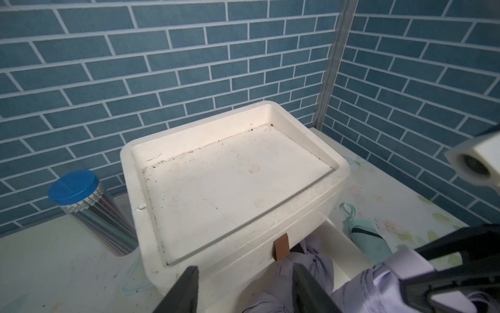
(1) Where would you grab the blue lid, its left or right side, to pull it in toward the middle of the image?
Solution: Right.
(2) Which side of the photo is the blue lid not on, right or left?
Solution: Right.
